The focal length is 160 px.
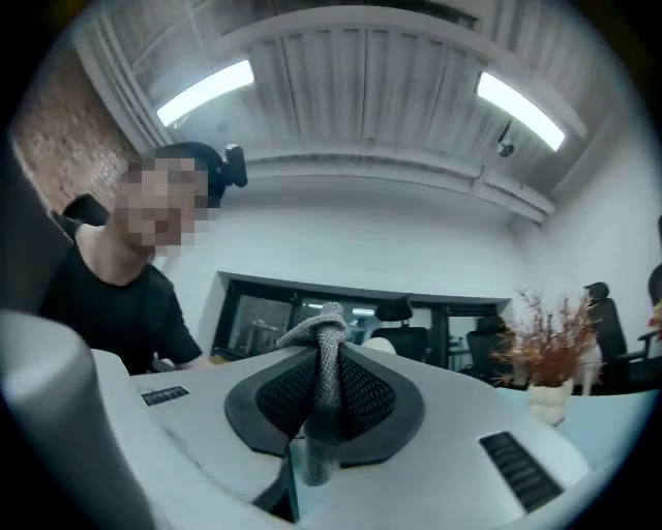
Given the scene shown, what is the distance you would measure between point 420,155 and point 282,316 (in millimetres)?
2424

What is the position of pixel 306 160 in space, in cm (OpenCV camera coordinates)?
(-29.0, -132.3, 172.1)

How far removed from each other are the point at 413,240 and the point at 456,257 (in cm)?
68.6

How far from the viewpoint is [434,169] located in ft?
4.95

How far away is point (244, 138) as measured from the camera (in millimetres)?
1644

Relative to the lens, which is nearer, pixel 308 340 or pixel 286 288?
pixel 308 340

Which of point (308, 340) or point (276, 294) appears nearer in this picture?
point (308, 340)

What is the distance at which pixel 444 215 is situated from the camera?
2.06 metres

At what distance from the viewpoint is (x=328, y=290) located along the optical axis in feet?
6.01

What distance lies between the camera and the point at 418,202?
215.8 cm

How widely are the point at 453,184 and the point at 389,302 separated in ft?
5.80

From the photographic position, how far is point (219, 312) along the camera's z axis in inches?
72.16

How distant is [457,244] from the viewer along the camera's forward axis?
1.87 metres

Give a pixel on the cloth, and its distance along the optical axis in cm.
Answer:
(323, 384), 8.7 cm

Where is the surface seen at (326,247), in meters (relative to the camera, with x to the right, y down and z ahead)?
(-0.044, -0.235, 1.925)

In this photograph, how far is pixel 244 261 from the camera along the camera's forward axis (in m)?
1.89

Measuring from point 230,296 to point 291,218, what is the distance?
1.39m
